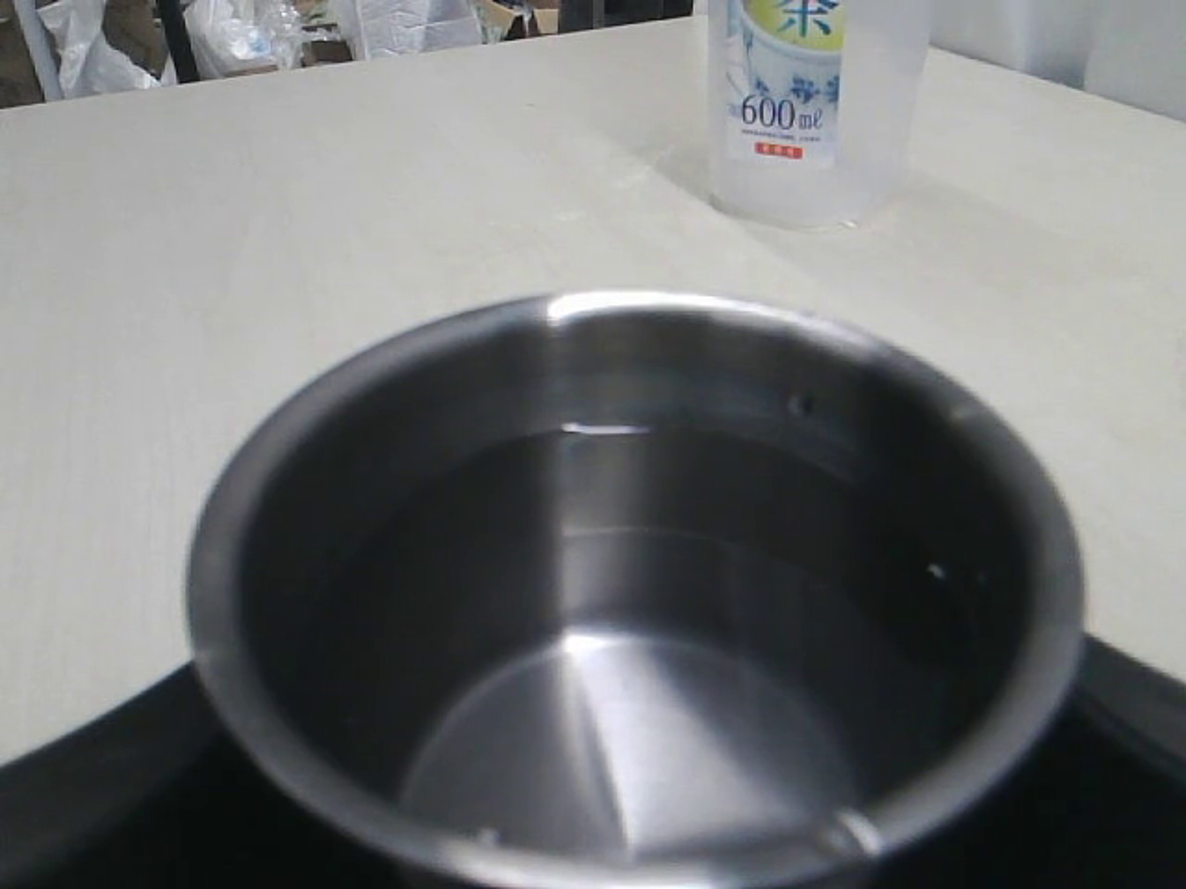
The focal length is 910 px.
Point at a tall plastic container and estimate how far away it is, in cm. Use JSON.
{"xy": [812, 78], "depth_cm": 30.2}
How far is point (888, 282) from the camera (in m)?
0.299
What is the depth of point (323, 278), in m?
0.312
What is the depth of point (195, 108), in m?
0.473
